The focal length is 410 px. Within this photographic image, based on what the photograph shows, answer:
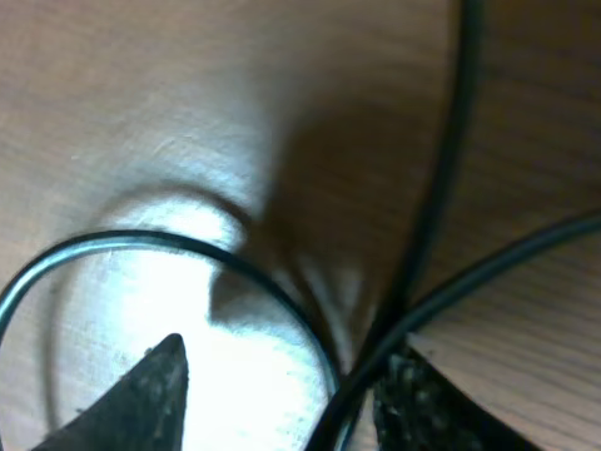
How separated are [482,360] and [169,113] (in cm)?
9.7

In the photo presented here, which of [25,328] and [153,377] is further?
[25,328]

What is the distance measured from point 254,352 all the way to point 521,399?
0.225ft

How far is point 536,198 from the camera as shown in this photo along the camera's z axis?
0.092 meters

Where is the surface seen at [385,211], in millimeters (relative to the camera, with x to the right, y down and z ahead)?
(19, -3, 96)

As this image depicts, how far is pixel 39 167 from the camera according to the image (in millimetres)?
99

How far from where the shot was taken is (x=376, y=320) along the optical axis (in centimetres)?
10.3

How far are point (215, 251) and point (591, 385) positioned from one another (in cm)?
9.7

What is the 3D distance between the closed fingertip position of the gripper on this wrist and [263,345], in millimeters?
14

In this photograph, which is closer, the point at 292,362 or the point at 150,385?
the point at 150,385

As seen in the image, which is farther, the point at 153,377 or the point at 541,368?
the point at 541,368

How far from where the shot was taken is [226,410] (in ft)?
0.379

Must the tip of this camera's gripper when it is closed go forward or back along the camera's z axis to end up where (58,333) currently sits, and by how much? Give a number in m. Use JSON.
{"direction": "forward", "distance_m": 0.019}

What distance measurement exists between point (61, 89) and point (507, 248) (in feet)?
0.364

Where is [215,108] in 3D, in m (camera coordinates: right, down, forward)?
(-0.019, -0.027, 0.092)

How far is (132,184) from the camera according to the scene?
9.9 cm

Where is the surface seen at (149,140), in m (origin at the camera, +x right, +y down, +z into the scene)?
(-0.036, -0.020, 0.095)

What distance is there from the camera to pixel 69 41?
90 millimetres

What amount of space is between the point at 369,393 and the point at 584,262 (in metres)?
0.057

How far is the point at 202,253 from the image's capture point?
0.335 feet

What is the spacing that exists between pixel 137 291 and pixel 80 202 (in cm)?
2.8

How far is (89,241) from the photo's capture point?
0.104m

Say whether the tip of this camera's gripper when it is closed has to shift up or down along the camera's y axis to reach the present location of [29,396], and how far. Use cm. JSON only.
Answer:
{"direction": "down", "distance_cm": 2.0}

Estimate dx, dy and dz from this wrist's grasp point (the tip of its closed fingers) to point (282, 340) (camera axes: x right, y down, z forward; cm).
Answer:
(0.3, -0.4, 1.3)

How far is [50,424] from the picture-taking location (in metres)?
0.124
